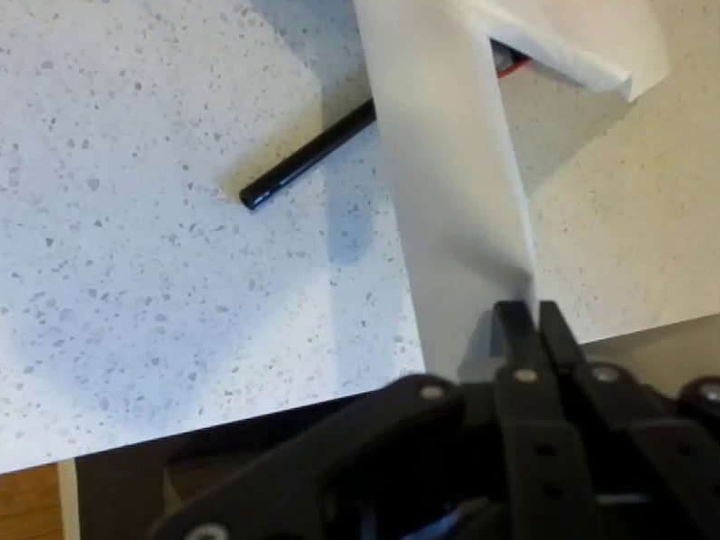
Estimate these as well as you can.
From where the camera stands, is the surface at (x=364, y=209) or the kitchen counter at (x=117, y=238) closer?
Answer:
The nearer one is the kitchen counter at (x=117, y=238).
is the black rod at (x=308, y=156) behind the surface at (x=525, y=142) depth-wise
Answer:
No.
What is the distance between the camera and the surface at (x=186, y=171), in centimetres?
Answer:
Somewhere near 30.3cm.
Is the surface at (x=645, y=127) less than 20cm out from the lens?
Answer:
No.
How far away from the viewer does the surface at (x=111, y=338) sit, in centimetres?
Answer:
28.6cm from the camera.
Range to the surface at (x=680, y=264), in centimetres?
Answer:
Roughly 50.7cm.
